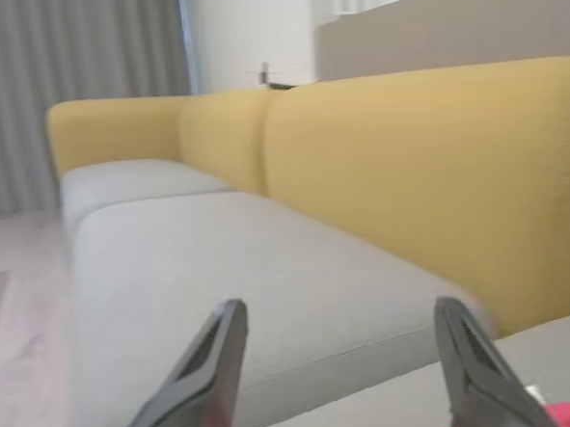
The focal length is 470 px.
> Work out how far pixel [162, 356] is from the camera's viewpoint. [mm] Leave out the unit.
543
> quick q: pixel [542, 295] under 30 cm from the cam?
Nope
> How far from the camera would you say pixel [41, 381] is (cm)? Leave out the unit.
117.2
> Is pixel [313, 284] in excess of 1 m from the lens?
Nope
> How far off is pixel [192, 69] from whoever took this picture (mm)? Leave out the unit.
3474
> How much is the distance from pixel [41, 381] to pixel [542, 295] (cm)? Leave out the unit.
114.5
